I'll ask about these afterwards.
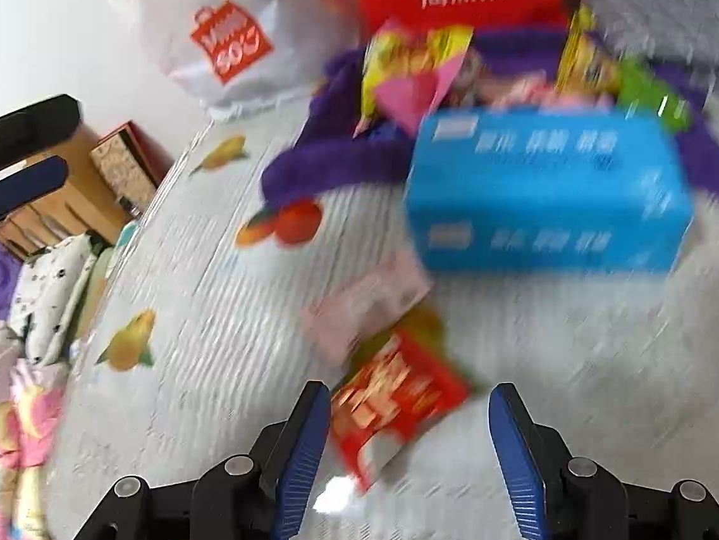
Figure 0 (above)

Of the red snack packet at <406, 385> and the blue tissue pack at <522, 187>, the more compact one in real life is the red snack packet.
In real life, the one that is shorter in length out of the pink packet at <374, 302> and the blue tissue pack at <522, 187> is the pink packet.
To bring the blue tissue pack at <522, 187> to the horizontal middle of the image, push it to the left.
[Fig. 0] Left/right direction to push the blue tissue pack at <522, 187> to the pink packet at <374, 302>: left.
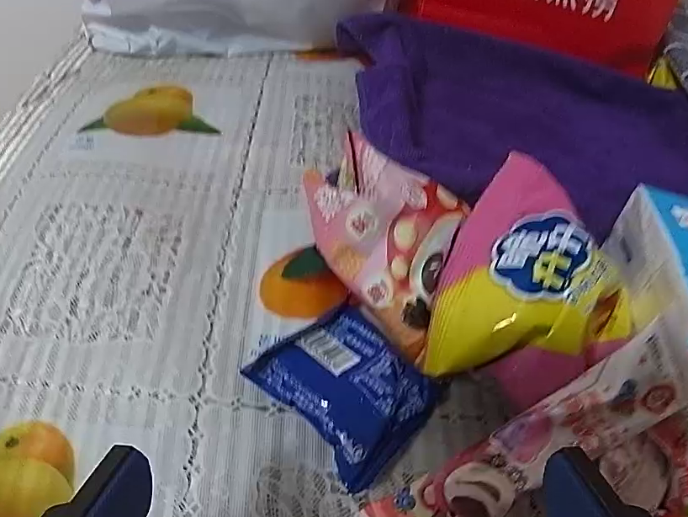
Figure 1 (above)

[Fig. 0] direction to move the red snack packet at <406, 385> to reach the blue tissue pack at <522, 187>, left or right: right
